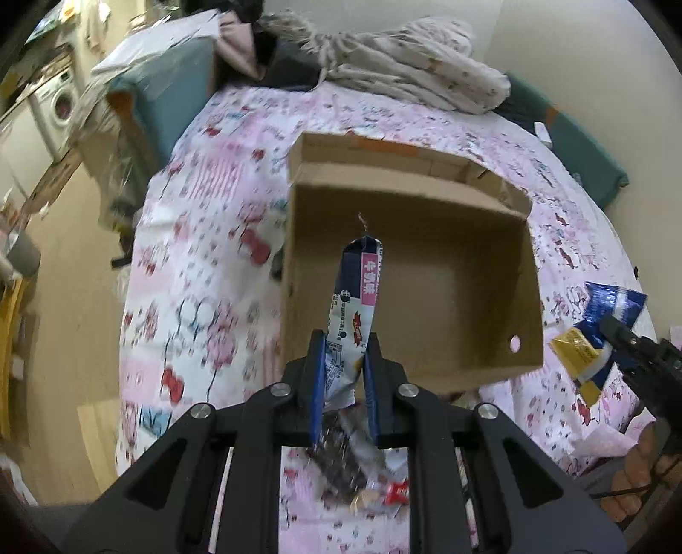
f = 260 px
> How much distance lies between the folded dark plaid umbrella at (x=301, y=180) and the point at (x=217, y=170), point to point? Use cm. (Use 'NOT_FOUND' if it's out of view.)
NOT_FOUND
> For this photo, is the point at (x=405, y=396) or the point at (x=290, y=96) closer to the camera?
The point at (x=405, y=396).
> Give a pixel on an open cardboard box, and its distance along the optical axis in cm. (Use 'NOT_FOUND' if it's out of view.)
(x=408, y=272), 32.6 centimetres
> Locate a bunched pale blanket and estimate the distance from the camera (cm). (Use 'NOT_FOUND' if it's out of view.)
(x=408, y=72), 70.5 centimetres
